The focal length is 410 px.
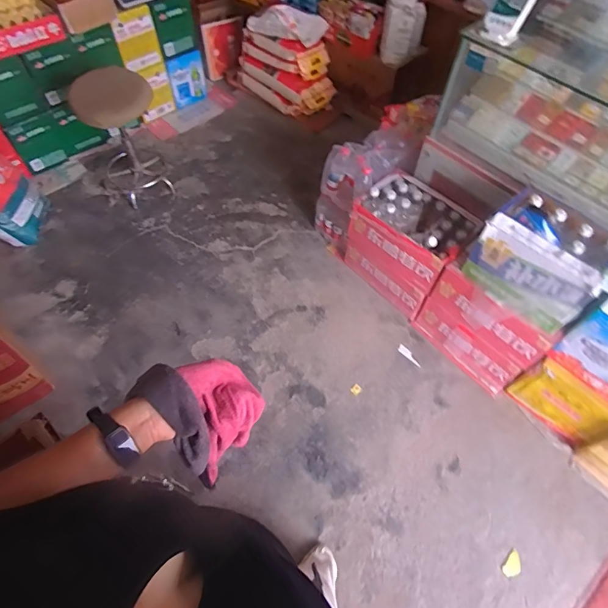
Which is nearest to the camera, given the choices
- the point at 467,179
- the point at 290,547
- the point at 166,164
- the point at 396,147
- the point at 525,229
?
the point at 525,229

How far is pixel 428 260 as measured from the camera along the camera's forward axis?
4.434ft

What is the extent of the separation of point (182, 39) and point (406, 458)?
2134mm

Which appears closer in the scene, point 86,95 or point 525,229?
point 525,229

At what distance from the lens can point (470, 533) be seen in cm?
124.6

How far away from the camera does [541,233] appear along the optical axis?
1107mm

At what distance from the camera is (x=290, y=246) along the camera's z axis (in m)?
1.786

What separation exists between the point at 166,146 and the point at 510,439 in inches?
80.05

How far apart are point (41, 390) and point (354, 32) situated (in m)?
1.936

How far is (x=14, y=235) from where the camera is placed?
1.677 m

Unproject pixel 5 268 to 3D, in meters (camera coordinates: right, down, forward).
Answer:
(-1.206, -0.144, 1.660)

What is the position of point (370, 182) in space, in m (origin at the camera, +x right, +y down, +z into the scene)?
(0.233, -0.426, 1.444)

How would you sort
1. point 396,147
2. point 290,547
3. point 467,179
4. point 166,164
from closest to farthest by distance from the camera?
point 290,547 < point 467,179 < point 396,147 < point 166,164

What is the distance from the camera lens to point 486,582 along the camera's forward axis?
118.0cm

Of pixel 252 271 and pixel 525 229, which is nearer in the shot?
pixel 525 229

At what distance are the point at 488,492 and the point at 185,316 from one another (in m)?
1.226

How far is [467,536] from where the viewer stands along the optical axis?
4.074ft

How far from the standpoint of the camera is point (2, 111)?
5.452 ft

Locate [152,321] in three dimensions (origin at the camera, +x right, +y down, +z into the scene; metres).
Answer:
(-0.593, 0.068, 1.606)

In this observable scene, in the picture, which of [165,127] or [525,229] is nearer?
[525,229]

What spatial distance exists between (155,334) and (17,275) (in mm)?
623

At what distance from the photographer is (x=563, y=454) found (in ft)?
4.365

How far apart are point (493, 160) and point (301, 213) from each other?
83.0 centimetres
